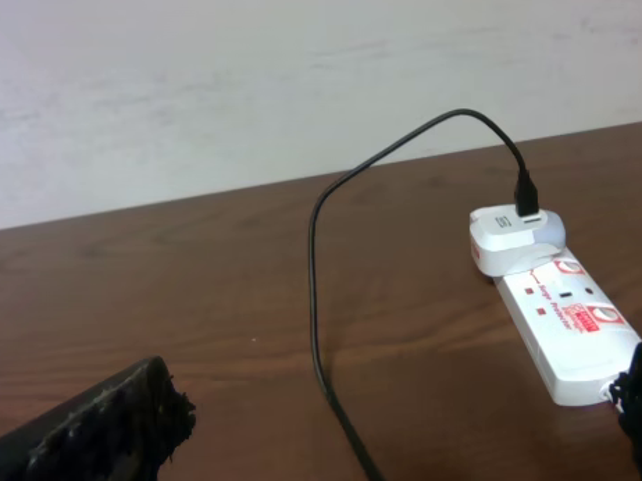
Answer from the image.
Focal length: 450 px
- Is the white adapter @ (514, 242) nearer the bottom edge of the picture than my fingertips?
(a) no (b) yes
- (a)
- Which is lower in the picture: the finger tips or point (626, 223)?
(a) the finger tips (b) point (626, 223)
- (a)
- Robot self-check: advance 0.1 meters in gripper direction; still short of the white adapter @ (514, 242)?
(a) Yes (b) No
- (a)
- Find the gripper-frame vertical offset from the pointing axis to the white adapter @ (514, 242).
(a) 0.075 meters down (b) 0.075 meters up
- (a)
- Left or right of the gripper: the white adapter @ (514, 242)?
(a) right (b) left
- (a)
